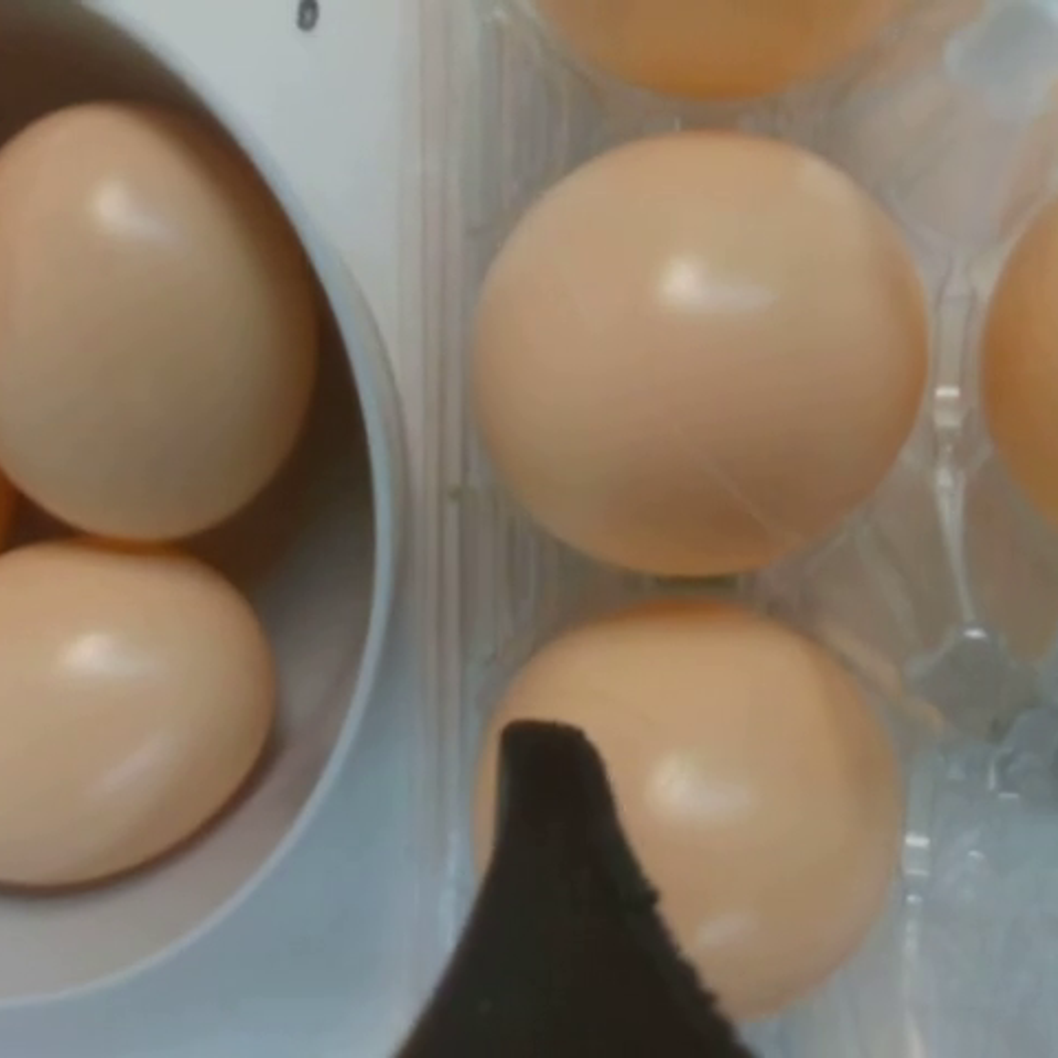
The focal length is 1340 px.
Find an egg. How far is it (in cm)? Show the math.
Position in the image: (691, 805)
Edge pixels: (511, 682), (887, 895)
Size in pixels = sqrt((887 - 511)^2 + (895 - 682)^2) = 432 px
Real size: about 4.5 cm
Depth = focal length * real size / size in pixels = 1340 * 4.5 / 432 = 14.0 cm
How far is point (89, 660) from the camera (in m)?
0.164
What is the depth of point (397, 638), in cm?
20.1
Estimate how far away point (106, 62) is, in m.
0.157
